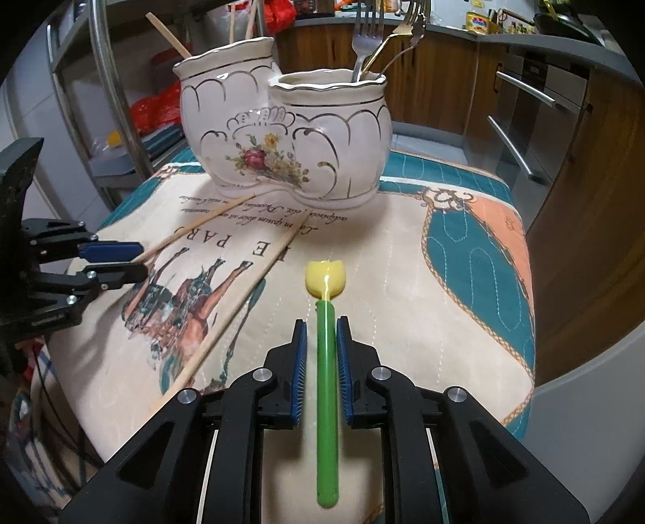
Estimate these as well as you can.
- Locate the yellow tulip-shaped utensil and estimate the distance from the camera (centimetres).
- column 324, row 282, 14.6 centimetres
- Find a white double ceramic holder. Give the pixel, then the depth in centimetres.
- column 281, row 136, 14.4 centimetres
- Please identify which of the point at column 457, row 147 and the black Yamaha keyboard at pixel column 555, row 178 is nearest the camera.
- Black Yamaha keyboard not visible
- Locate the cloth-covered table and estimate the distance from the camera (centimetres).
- column 463, row 250, 15.6 centimetres
